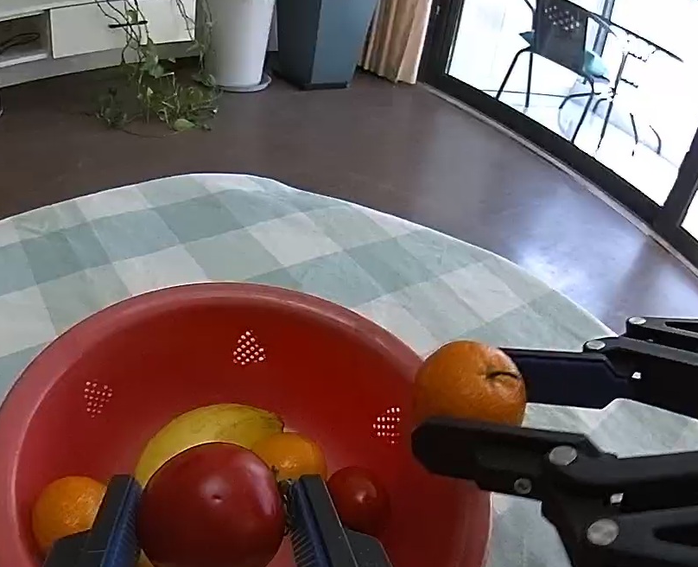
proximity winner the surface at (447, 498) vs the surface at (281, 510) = The surface at (281, 510).
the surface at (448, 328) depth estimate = 15 inches.
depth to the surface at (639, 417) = 14 inches.
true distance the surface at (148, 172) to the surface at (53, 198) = 11 inches.
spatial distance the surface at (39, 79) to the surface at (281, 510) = 91 inches.
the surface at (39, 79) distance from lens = 72 inches.
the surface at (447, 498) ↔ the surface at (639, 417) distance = 9 inches.
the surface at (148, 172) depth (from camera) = 55 inches.
